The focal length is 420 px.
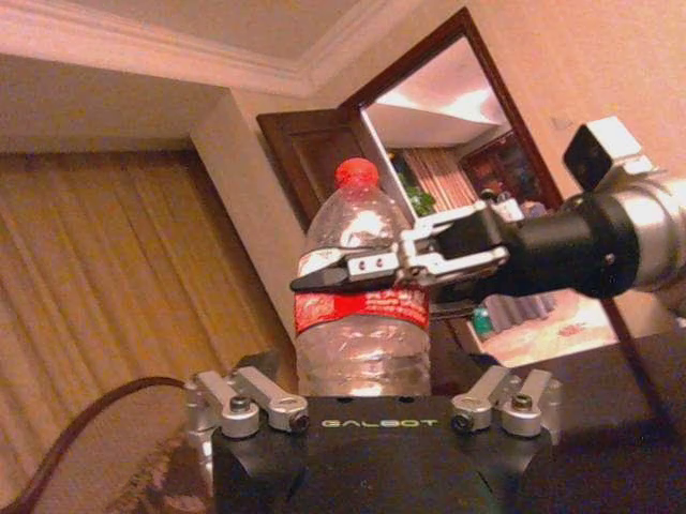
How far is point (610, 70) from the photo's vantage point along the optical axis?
166.9 cm

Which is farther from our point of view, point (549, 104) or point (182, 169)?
point (182, 169)

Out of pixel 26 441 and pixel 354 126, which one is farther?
pixel 354 126

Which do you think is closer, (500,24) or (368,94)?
(500,24)

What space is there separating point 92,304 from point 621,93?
2.351 meters

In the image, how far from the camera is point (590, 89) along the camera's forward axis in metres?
1.715

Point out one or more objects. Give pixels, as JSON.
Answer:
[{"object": "red label", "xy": [361, 307]}]

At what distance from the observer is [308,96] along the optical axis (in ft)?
7.993

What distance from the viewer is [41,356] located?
1.604 m

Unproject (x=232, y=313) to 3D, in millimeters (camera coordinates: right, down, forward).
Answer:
(-603, 270, 2256)

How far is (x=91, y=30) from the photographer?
154.9cm

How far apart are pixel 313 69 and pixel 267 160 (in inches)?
30.61

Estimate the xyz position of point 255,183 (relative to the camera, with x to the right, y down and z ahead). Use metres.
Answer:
(-0.428, -0.380, 2.022)

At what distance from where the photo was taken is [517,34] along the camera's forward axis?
6.010 ft

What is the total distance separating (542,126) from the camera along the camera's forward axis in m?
1.836

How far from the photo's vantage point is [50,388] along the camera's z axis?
1.580m

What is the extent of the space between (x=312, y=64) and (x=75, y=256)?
5.229ft

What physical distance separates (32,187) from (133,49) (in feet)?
2.551
